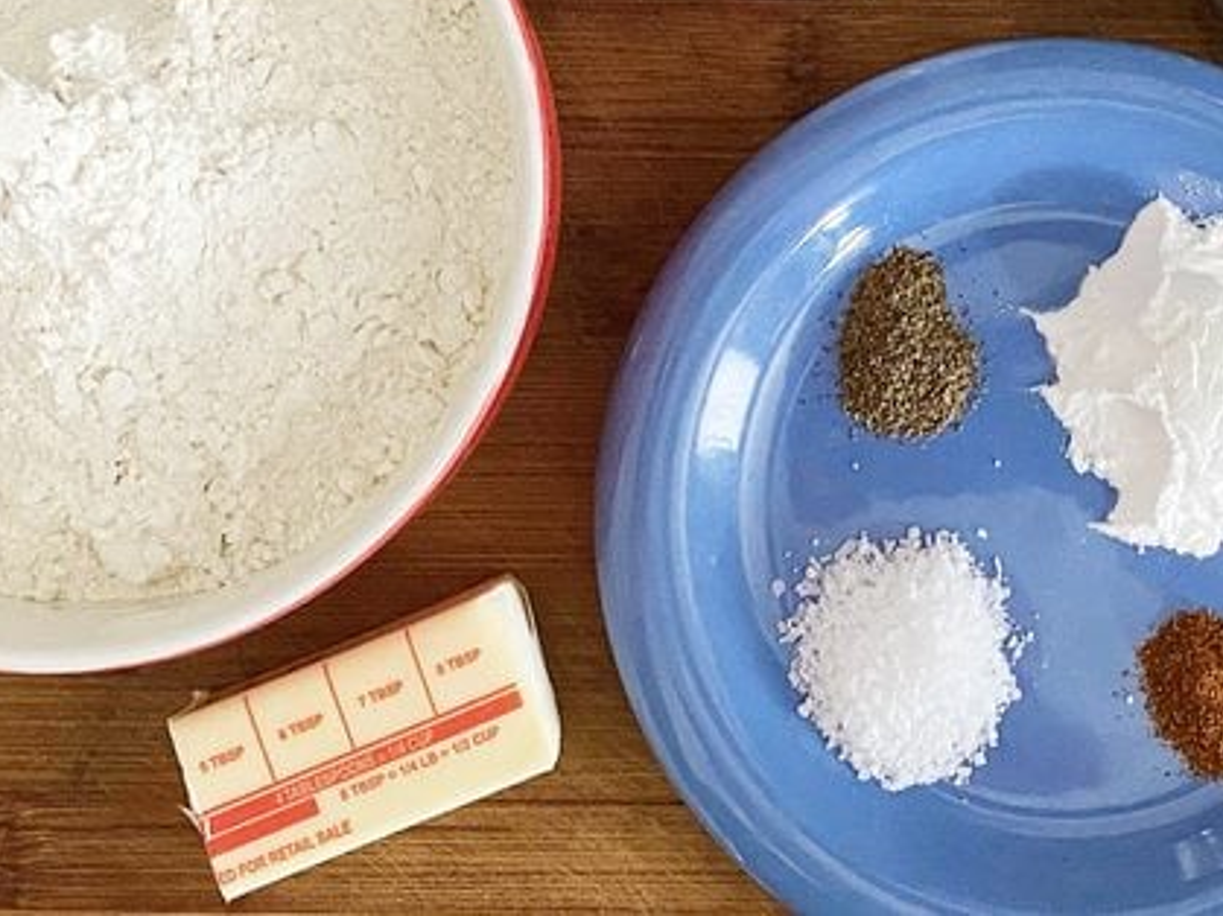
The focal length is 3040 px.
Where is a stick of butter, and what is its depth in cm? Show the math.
Pixel: (369, 739)
Edge pixels: (191, 818), (541, 660)
Size in the image = sqrt((541 - 191)**2 + (818 - 660)**2) = 384 px
Actual size ~ 6.5 cm
Depth = focal length * actual size / size in the image = 3040 * 6.5 / 384 = 51.5 cm
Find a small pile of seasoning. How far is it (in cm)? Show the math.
Pixel: (903, 657)
Edge pixels: (877, 544), (932, 780)
Size in the image = sqrt((932 - 877)**2 + (780 - 544)**2) = 242 px
Actual size ~ 4.1 cm
Depth = focal length * actual size / size in the image = 3040 * 4.1 / 242 = 51.5 cm
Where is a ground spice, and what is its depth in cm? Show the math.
Pixel: (906, 351)
Edge pixels: (897, 249), (912, 436)
Size in the image = sqrt((912 - 897)**2 + (436 - 249)**2) = 188 px
Actual size ~ 3.2 cm
Depth = focal length * actual size / size in the image = 3040 * 3.2 / 188 = 51.7 cm
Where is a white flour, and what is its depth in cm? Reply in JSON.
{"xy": [115, 202], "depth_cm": 48.8}
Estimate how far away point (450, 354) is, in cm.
50.5
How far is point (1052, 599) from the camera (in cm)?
53.1
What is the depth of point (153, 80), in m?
0.49
